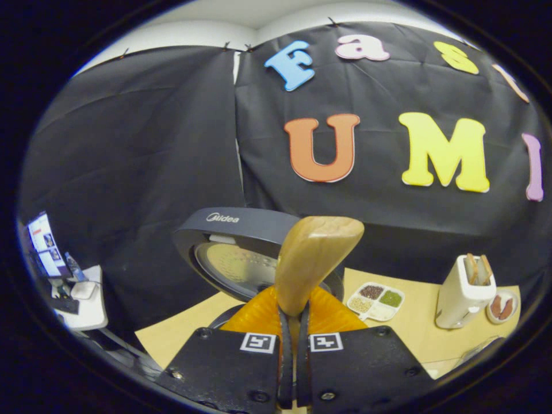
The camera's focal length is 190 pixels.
**Tell me the distance between pixel (389, 307) and pixel (188, 323). In centimetres, please. Answer in JSON.**
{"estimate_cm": 62.3}

**How far are pixel (417, 272) and pixel (329, 77) from each other in centimetres? Answer in JSON.**
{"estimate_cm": 99.7}

**For the log: distance between pixel (307, 102) and pixel (385, 239) in centimetres? Answer in JSON.**
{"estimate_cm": 71.8}

